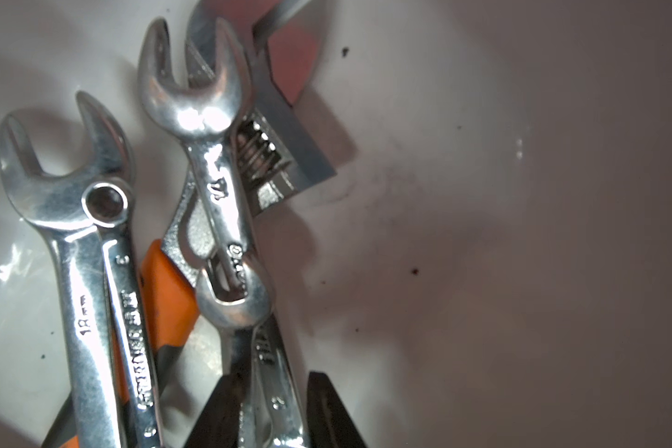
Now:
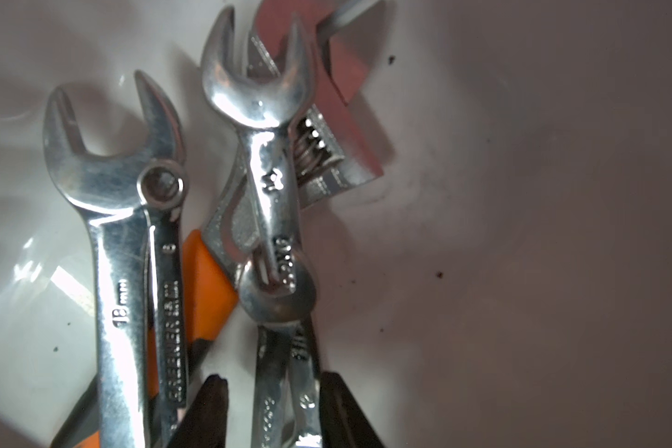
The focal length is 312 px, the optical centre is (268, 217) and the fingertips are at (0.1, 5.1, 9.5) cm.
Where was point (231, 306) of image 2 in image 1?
[196, 312]
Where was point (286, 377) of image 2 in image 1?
[257, 380]
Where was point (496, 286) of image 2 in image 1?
[479, 280]
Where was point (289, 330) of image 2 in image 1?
[251, 335]
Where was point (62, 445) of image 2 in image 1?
[49, 446]
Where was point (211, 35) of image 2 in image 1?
[143, 51]
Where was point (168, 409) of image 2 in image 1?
[141, 413]
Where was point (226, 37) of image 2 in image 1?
[158, 51]
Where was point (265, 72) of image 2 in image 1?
[204, 81]
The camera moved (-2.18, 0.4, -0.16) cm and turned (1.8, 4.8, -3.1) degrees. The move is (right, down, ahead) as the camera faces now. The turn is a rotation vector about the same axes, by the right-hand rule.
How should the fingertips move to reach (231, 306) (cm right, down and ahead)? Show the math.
In image 1: (196, 312)
Lens distortion: small
With the camera's turn undone = (196, 312) rotated by (-1.8, -4.8, 3.1) degrees = (161, 320)
Shift in x = 161 - 231 = -70 px
Pixels from centre = 161 - 268 = -107 px
Depth = (focal length · move right - pixels from centre · move ahead) / shift = (312 · (-2.18) - (-107) · (-0.16)) / (-70) = (-680.16 - 17.12) / (-70) = -697.28 / (-70) = 10.0 cm
Right of the camera ≈ -1.2 cm
Down from the camera ≈ 2.6 cm
Offset = (right, down, depth) - fingertips = (-1.2, 2.6, 10.0) - (0.1, 5.1, 9.5) = (-1.3, -2.5, 0.5) cm
Is that point where the fingertips would close? no
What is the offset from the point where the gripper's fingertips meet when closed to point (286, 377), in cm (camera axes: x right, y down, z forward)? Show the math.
In image 1: (257, 380)
Lens distortion: small
With the camera's turn undone = (257, 380) rotated by (-1.8, -4.8, 3.1) degrees = (221, 392)
Shift in x = 221 - 286 = -65 px
Pixels from centre = 221 - 268 = -47 px
Depth = (focal length · move right - pixels from centre · move ahead) / shift = (312 · (-2.18) - (-47) · (-0.16)) / (-65) = (-680.16 - 7.52) / (-65) = -687.68 / (-65) = 10.6 cm
Right of the camera ≈ 0.6 cm
Down from the camera ≈ 5.1 cm
Offset = (right, down, depth) - fingertips = (0.6, 5.1, 10.6) - (0.1, 5.1, 9.5) = (0.5, 0.0, 1.1) cm
Is that point where the fingertips would close? maybe
